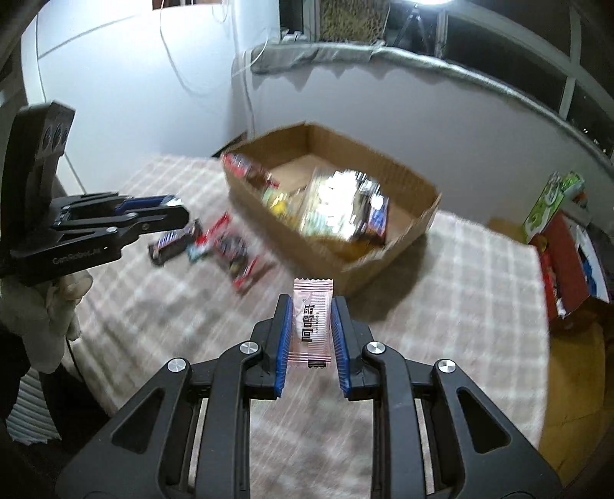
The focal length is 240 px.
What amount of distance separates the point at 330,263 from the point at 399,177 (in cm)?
17.3

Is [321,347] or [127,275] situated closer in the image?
[321,347]

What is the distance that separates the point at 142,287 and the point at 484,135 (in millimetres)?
842

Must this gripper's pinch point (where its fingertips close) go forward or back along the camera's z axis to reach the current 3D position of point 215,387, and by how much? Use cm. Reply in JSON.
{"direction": "back", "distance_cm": 7.6}

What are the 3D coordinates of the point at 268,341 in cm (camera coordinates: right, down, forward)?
(-1.4, 3.6, 8.0)

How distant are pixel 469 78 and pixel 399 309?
637 mm

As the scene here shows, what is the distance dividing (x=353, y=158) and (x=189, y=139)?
1.722 ft

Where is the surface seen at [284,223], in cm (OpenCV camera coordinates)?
(-2.1, -1.7, 21.4)

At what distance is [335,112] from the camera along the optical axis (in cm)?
65.7

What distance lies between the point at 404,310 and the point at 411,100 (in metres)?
0.598

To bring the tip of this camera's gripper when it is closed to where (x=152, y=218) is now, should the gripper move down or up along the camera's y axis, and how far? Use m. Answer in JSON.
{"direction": "up", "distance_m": 0.054}

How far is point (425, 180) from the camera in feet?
0.838

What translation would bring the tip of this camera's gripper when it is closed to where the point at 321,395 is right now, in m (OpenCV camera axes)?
(0.010, 0.089, 0.036)

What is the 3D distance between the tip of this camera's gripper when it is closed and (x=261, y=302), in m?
0.112

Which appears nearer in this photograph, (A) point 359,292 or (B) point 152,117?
(A) point 359,292

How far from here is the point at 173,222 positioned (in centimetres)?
15.6

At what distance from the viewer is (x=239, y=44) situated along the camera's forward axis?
0.565m

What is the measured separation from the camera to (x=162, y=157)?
0.456m

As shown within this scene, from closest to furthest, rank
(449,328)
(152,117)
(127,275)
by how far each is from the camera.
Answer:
(449,328)
(127,275)
(152,117)

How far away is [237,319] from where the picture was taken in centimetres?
21.4

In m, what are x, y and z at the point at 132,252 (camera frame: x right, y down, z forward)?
(-0.252, 0.014, 0.271)

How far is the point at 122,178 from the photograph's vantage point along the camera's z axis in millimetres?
420

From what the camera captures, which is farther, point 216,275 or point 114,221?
point 216,275

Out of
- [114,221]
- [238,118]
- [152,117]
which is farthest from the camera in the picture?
[238,118]

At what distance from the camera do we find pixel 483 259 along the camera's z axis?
0.248 m

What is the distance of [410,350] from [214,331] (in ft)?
0.609

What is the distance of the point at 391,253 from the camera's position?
20.6 cm
